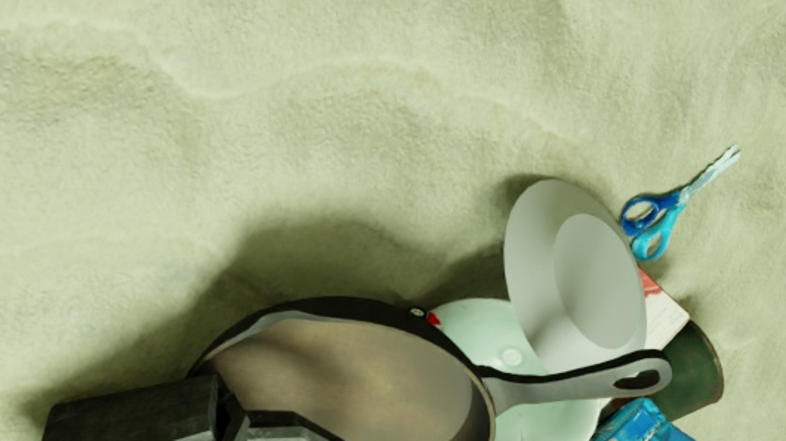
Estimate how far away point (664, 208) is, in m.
1.134
